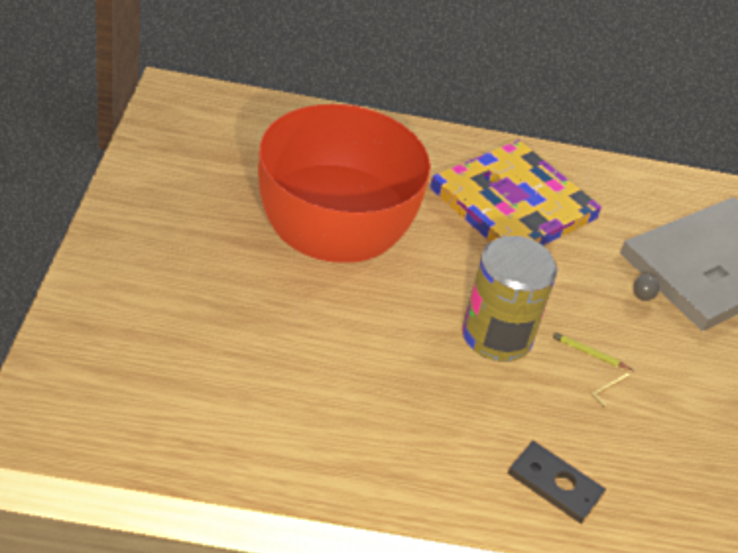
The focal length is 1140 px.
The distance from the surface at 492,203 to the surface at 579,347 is 210 millimeters.
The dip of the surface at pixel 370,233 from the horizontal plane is 84 degrees.
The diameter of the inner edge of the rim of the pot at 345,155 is 180 millimeters.
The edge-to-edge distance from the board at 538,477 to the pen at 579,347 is 139 millimeters.
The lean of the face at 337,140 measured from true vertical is 11 degrees.
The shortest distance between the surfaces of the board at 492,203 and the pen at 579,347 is 111 millimeters.
